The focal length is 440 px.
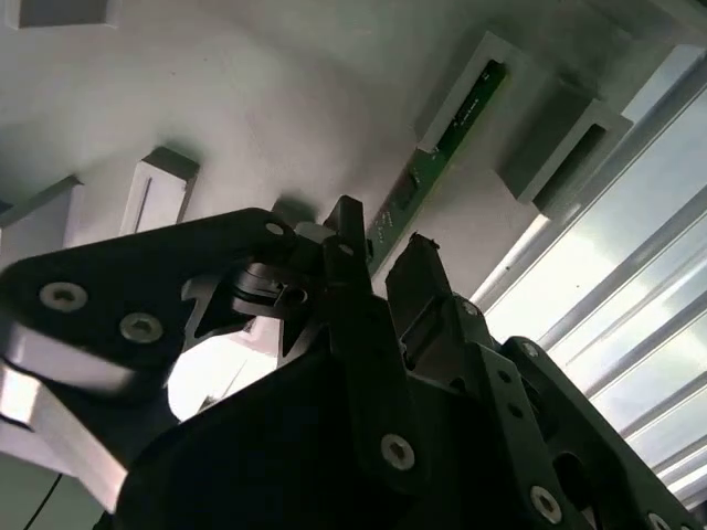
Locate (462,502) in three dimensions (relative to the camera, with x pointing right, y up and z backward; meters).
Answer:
(0.018, -0.039, -0.069)

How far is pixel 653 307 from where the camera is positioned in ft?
0.630

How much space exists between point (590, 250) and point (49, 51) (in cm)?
20.9

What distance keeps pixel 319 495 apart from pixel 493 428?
0.114 feet

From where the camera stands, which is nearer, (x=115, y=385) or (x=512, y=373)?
(x=115, y=385)

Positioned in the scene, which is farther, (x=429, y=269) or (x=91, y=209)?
(x=91, y=209)

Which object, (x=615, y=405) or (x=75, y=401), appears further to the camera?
(x=615, y=405)

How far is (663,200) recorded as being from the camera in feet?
0.545

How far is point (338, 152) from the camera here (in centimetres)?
15.3

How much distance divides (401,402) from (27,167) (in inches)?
6.60

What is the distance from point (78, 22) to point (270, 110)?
0.191 ft

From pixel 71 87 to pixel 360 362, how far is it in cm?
13.9

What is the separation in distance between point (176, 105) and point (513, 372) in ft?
0.435

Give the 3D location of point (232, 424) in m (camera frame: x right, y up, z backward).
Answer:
(-0.018, -0.025, -0.066)

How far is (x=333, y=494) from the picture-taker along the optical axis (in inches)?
2.47

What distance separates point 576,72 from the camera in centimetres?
13.6

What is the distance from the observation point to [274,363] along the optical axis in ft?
0.728

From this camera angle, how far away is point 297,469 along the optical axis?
6.4cm

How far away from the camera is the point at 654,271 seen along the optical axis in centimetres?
18.2

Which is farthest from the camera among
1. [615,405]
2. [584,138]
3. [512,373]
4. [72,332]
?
[615,405]

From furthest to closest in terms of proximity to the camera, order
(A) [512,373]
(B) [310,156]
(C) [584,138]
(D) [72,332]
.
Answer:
1. (B) [310,156]
2. (C) [584,138]
3. (A) [512,373]
4. (D) [72,332]

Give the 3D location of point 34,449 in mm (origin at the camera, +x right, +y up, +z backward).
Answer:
(-52, -31, -72)

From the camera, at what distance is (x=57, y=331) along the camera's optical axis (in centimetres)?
6.3
